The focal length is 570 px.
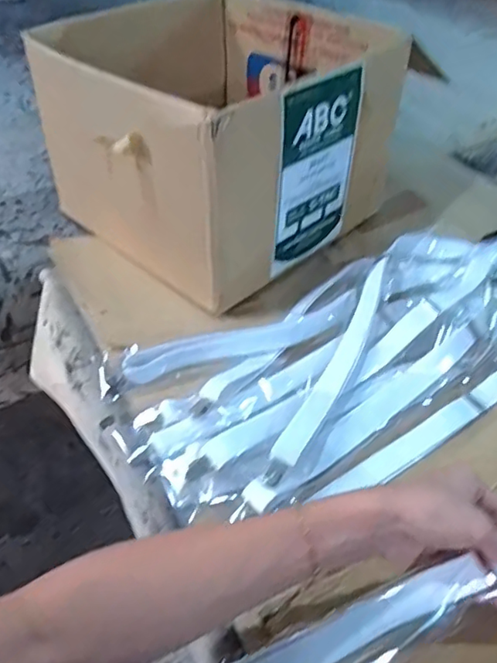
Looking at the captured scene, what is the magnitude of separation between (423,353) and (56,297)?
1.463 feet

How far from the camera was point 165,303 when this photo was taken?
2.556 feet

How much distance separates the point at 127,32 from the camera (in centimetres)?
80.3

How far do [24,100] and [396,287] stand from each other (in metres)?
0.86

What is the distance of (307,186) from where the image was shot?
666 millimetres

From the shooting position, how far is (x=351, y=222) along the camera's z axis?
81.0 cm

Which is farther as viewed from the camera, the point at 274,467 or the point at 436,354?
the point at 436,354

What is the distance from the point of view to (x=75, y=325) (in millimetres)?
673

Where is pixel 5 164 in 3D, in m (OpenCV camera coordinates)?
(-0.405, -0.279, 0.948)

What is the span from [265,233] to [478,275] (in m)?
0.26

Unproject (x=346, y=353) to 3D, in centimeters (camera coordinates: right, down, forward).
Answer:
(10.8, 2.4, 62.8)

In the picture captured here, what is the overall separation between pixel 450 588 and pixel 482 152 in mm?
826

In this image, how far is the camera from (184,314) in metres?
0.78

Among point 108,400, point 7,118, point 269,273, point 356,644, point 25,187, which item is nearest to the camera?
point 356,644

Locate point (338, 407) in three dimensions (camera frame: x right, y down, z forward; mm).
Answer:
(92, 78, 589)

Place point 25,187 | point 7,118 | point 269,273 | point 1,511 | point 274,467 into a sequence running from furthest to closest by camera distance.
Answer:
point 1,511 → point 7,118 → point 25,187 → point 269,273 → point 274,467

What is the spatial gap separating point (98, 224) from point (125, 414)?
307mm

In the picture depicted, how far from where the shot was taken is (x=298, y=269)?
746 millimetres

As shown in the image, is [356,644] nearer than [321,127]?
Yes

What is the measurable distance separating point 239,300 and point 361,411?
19.9 centimetres

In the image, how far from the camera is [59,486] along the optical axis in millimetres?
1479

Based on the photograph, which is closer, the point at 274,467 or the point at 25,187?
the point at 274,467

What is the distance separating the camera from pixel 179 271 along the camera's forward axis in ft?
2.50
